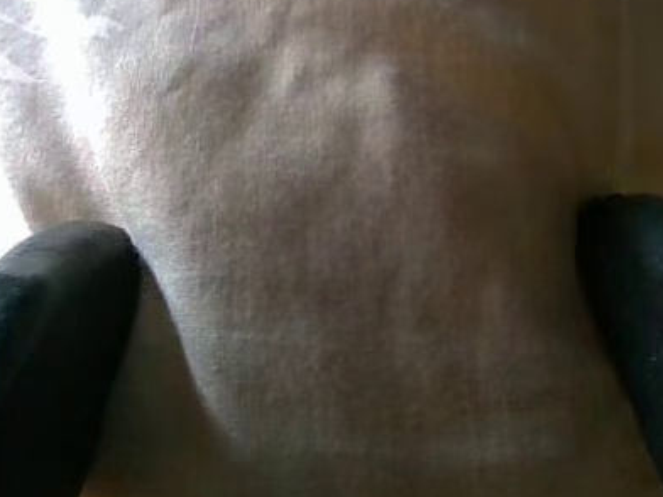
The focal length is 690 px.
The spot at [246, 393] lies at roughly 3 inches from the camera.
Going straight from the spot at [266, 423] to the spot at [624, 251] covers 2 inches.
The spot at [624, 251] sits 3 inches from the camera.
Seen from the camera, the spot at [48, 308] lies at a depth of 3 inches.
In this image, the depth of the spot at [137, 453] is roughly 3 inches.
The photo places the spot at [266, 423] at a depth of 3 inches.
